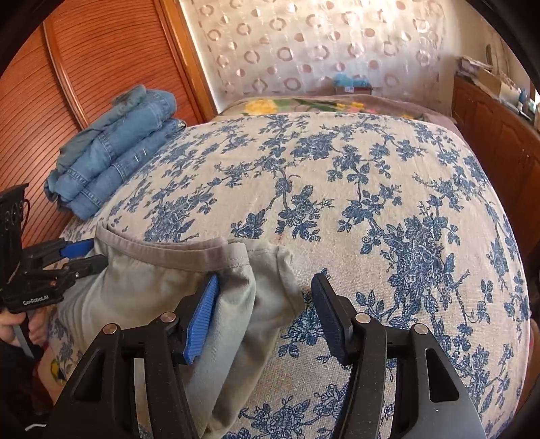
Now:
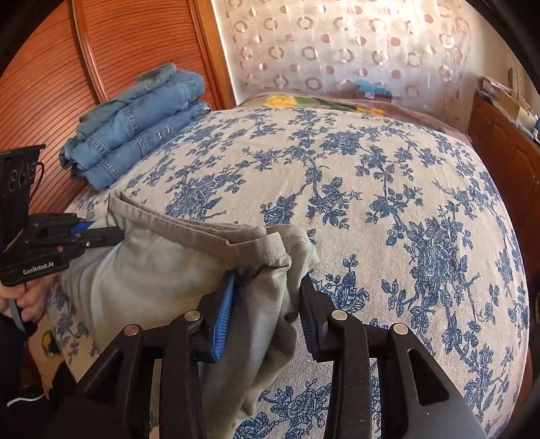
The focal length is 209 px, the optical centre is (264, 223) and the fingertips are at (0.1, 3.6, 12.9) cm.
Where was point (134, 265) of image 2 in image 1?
[118, 290]
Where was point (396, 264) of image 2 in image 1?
[372, 274]
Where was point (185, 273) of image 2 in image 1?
[161, 292]
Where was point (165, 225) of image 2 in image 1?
[140, 248]
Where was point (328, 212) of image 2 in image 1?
[298, 225]
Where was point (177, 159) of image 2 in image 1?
[153, 182]
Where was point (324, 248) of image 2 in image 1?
[294, 264]
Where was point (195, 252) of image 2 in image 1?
[166, 270]
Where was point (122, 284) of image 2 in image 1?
[109, 308]
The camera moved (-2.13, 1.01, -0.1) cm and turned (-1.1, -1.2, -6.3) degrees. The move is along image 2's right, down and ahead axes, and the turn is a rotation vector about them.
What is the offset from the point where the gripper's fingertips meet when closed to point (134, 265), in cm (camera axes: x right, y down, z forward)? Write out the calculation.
Same point in image 1: (118, 290)
Lens distortion: too large to triangulate
Estimated depth ≈ 14.5 cm
Right of the camera ≈ -10.7 cm
Down from the camera ≈ 3.5 cm
From the fingertips = (right, down, depth) - fingertips = (-10.7, 3.5, 14.5) - (0.1, 3.6, 12.9) = (-10.8, -0.1, 1.6) cm
Between the fingers? no
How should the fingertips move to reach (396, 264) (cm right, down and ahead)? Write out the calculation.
Same point in image 1: (372, 274)
Lens distortion: too large to triangulate
Estimated depth ≈ 12.0 cm
Right of the camera ≈ 9.0 cm
Down from the camera ≈ 2.8 cm
From the fingertips = (right, down, depth) - fingertips = (9.0, 2.8, 12.0) - (0.1, 3.6, 12.9) = (8.9, -0.8, -0.9) cm
Between the fingers? no
